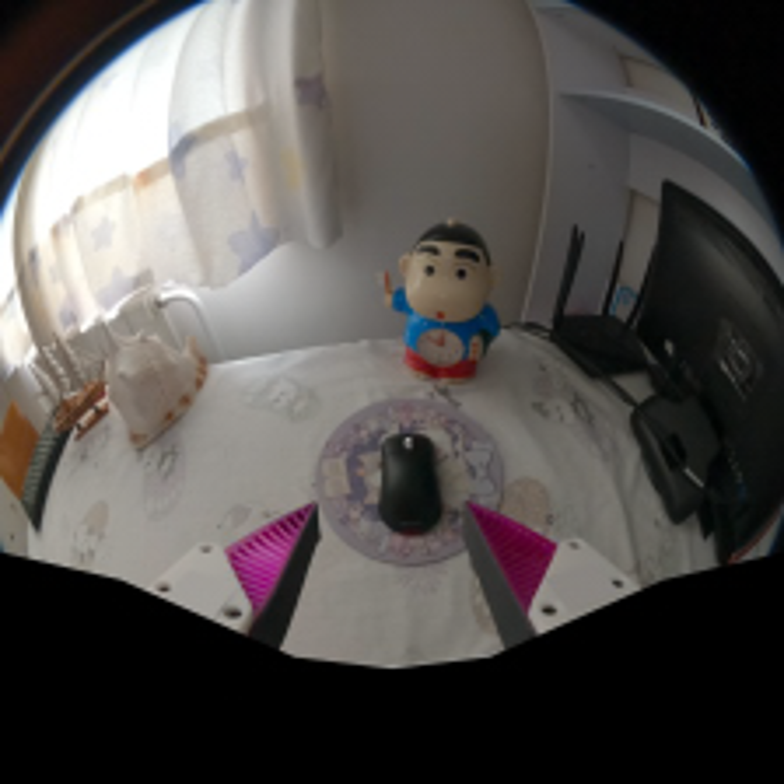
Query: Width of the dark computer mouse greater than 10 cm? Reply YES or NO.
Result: NO
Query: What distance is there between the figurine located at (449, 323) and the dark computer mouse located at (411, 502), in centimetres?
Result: 22.0 cm
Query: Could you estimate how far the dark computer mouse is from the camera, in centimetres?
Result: 30.3 cm
